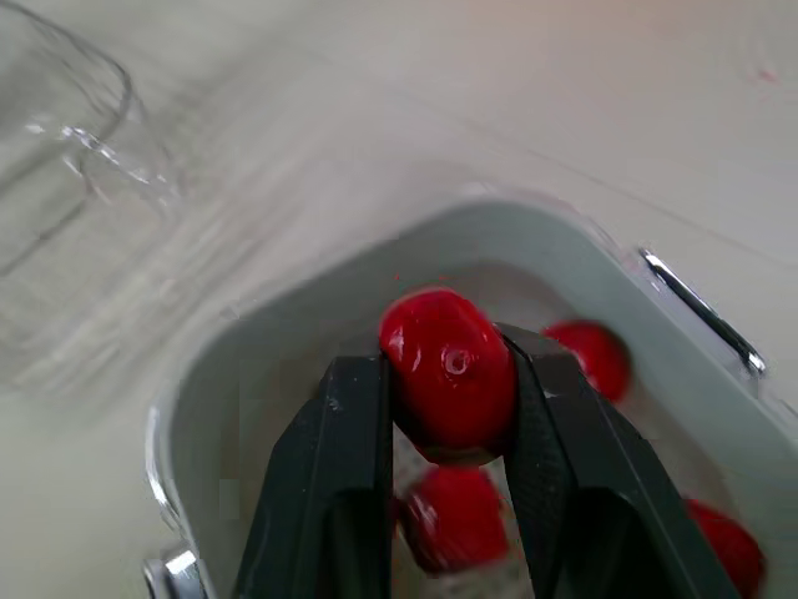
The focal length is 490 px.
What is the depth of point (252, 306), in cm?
14.5
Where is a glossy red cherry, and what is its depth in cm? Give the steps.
Location: (450, 356)
Opposite edges: (434, 288), (465, 450)
Size in the image = √((465 - 434)² + (450 - 288)²) = 165 px
True size ≈ 2.7 cm
Depth = focal length · true size / size in the image = 490 · 2.7 / 165 = 8.0 cm
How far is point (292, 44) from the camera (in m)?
0.333
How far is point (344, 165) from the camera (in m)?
0.275
